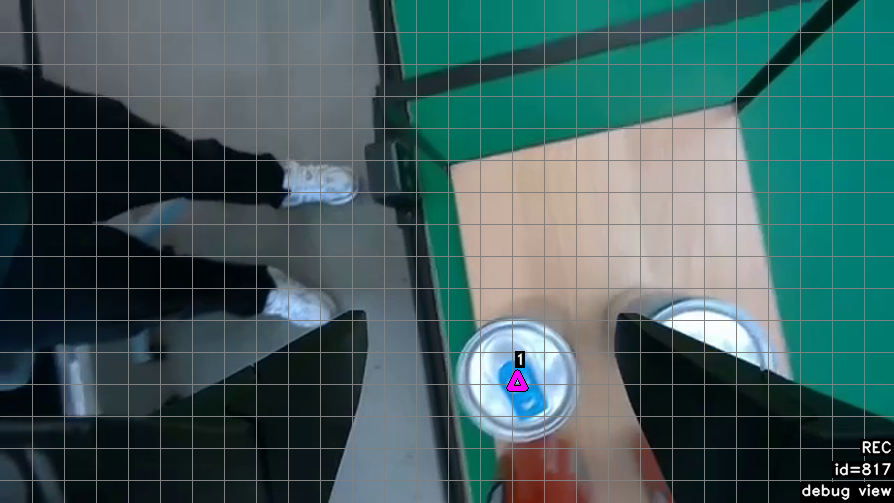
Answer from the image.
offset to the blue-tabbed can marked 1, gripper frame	1.6cm to the right / 5.5cm down / 5.5cm forward
